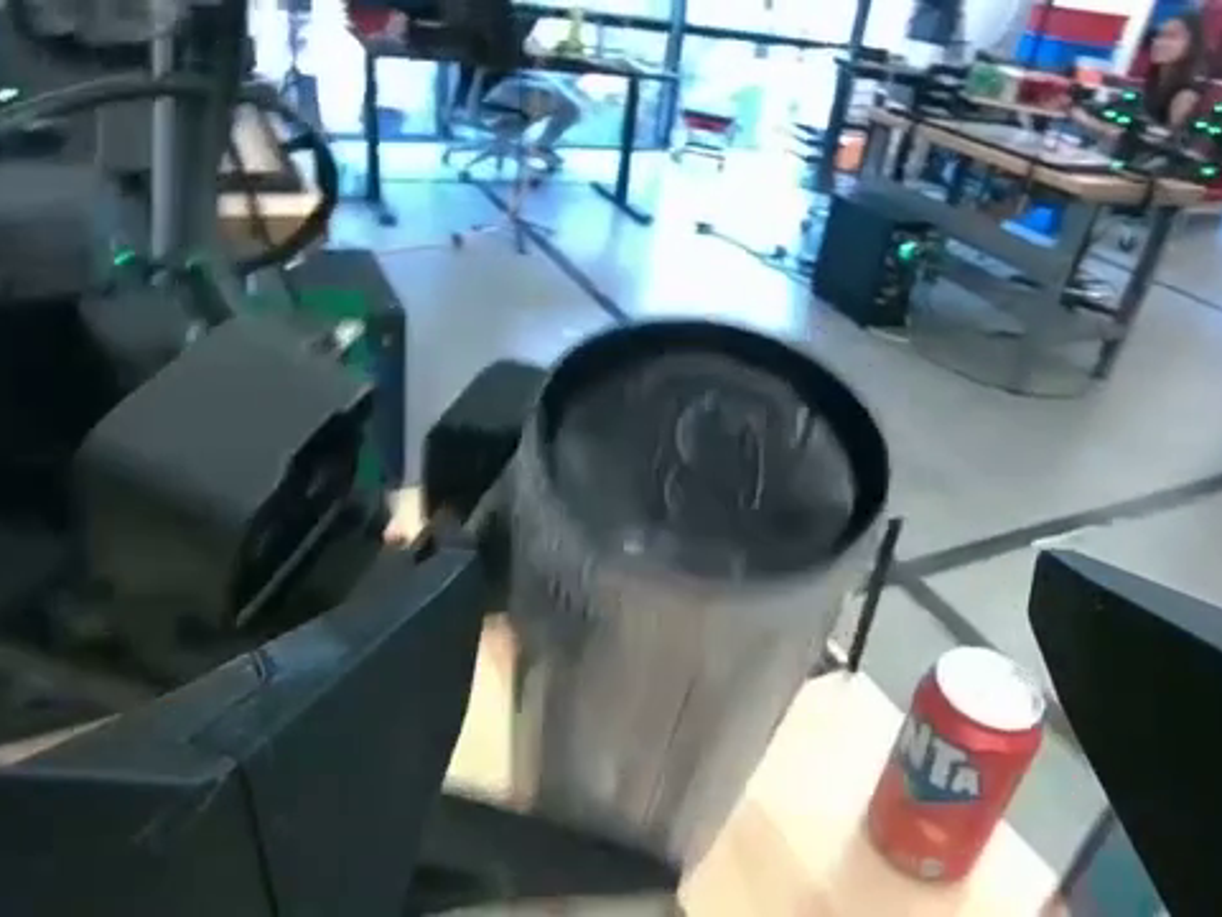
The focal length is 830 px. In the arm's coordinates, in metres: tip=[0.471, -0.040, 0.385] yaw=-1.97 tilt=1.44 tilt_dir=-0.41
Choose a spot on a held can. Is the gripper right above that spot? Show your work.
Held can: at (693, 510)
Where the gripper would land: (775, 615)
Gap right in the image: about -0.013 m
Gap up in the image: about 0.020 m
Image right, in the arm's axes = (cos(yaw), sin(yaw)) = (cos(-1.97), sin(-1.97)) = (-0.389, -0.921)
Image up, in the arm's axes = (-sin(yaw), cos(yaw)) = (0.921, -0.389)
Move = gap right * image right + gap up * image up = -0.013 * (-0.389, -0.921) + 0.020 * (0.921, -0.389) = (0.023, 0.004) m
Goal = tip + move = (0.471, -0.040) + (0.023, 0.004) = (0.494, -0.036) m
Distance to move = sqrt(0.023^2 + 0.004^2) = 0.023 m
Lined up (within 0.02 m)? 0.023 >= 0.02, so no
